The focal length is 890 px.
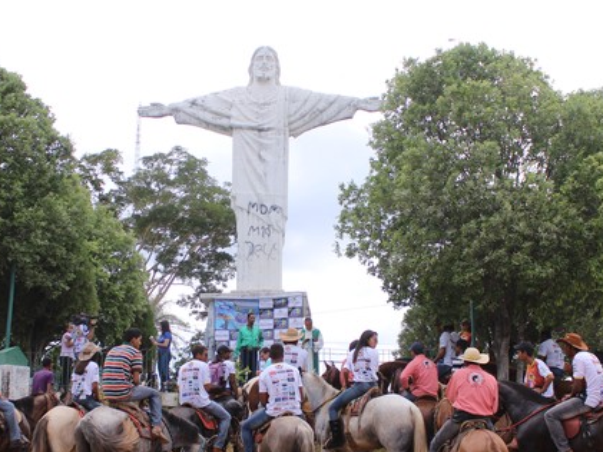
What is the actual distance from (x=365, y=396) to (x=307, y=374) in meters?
1.52

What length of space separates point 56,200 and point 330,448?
1723 centimetres

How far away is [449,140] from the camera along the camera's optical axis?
24440 mm

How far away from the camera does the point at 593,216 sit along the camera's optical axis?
78.1ft

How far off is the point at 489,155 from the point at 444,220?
81.2 inches

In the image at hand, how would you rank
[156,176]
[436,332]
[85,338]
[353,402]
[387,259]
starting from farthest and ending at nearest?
[156,176] > [436,332] > [387,259] > [85,338] > [353,402]

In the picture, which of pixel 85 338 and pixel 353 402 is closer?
pixel 353 402

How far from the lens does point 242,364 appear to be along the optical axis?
71.7 ft

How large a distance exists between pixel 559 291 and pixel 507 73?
639cm

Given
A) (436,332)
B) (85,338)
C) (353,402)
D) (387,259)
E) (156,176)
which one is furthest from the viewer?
(156,176)

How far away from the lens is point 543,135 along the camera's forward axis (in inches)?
965

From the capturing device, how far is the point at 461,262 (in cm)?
2371

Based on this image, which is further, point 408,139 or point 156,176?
point 156,176

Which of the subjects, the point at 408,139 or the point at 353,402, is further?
the point at 408,139

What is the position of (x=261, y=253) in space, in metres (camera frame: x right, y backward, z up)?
(-1.11, -24.68, -0.78)

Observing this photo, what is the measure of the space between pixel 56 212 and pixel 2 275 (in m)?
3.15

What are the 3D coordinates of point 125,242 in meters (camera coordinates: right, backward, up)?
(-7.12, -35.75, -0.66)

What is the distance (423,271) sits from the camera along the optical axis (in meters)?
24.3

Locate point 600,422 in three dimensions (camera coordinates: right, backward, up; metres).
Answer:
(4.25, -12.76, -2.80)

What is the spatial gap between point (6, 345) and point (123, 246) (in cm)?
981

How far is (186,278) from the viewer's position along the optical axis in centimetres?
4462

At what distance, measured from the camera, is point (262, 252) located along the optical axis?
24.7 metres

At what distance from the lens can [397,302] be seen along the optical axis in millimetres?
28399
